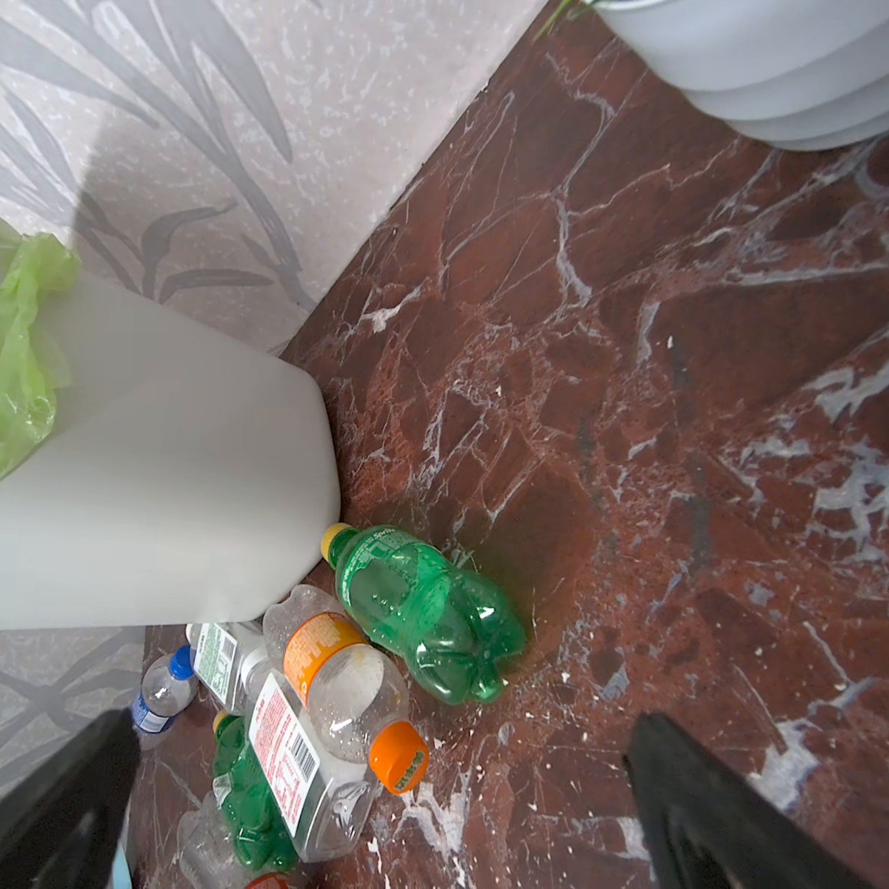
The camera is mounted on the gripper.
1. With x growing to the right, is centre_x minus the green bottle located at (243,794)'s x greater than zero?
yes
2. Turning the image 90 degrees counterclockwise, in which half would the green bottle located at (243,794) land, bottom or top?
bottom
